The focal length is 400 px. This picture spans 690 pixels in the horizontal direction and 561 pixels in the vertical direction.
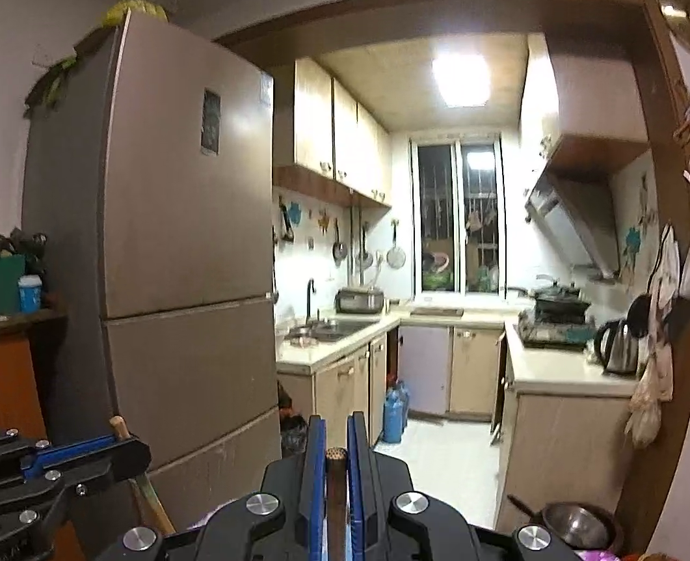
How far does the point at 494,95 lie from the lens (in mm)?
2400

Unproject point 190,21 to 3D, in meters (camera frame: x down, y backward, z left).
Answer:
(-1.184, -1.432, 0.671)

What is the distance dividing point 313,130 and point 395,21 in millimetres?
825

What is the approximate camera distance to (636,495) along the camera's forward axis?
1.009m

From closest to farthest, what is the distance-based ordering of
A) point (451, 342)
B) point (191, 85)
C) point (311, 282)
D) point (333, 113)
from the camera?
point (191, 85) < point (333, 113) < point (311, 282) < point (451, 342)

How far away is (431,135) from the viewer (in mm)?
3283

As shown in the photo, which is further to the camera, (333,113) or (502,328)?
(502,328)

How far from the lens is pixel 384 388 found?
8.367 ft

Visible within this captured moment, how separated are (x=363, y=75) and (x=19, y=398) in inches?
91.75

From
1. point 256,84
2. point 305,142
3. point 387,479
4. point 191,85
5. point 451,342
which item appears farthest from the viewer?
point 451,342

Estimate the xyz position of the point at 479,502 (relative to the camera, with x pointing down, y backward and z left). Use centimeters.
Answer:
(111.3, -173.8, -70.2)

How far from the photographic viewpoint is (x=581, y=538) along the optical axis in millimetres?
1031

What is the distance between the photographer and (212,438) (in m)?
0.920

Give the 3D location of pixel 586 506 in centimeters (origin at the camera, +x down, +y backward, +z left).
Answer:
(83.8, -115.6, -95.1)

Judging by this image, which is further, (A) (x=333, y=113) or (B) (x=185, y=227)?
(A) (x=333, y=113)

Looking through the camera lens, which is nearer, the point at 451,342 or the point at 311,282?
the point at 311,282

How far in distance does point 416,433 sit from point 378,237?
1640 millimetres

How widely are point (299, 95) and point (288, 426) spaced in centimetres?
154.2

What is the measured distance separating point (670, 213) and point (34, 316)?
1786 mm

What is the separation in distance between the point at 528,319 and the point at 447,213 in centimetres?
153.0

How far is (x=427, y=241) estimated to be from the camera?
3.422 meters

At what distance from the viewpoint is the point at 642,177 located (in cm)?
125.3

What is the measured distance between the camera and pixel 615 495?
1151mm
